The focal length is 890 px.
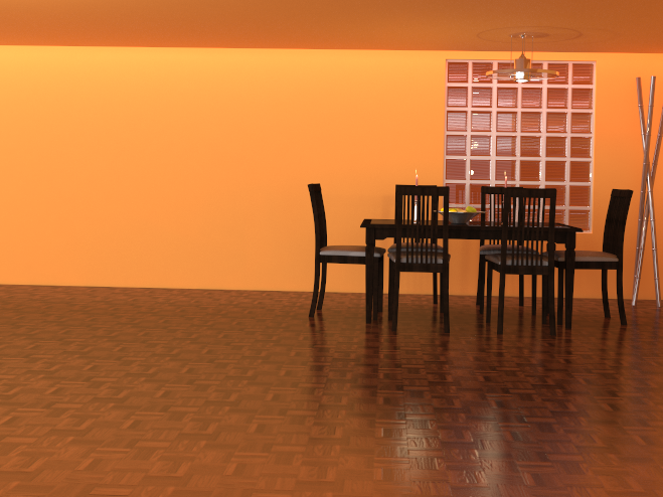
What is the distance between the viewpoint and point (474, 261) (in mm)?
6498

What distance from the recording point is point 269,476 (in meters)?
2.52

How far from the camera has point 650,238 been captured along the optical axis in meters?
6.41

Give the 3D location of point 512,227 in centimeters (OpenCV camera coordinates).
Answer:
(99, -11, 486)

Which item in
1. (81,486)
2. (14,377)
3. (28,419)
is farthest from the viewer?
(14,377)

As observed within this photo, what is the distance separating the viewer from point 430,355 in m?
4.26

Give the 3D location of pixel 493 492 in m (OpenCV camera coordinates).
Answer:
(0.43, 0.65, 2.41)

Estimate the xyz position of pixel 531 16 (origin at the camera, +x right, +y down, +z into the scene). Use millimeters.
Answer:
(1067, -1235, 4676)

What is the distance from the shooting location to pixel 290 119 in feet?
21.3

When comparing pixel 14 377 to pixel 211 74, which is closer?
pixel 14 377

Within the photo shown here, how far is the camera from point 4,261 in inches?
264

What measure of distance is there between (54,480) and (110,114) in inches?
178

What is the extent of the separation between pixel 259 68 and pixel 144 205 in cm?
132

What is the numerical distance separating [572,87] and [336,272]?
7.15 ft

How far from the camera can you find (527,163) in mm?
6436

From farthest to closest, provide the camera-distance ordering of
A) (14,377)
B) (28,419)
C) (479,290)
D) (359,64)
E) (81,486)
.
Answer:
(359,64), (479,290), (14,377), (28,419), (81,486)

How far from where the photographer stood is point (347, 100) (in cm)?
646

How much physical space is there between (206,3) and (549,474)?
2.99 metres

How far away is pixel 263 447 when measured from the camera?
279 centimetres

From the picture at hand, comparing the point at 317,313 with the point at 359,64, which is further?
the point at 359,64

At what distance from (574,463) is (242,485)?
985mm

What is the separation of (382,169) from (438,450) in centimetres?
390

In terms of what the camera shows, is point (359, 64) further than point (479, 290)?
Yes
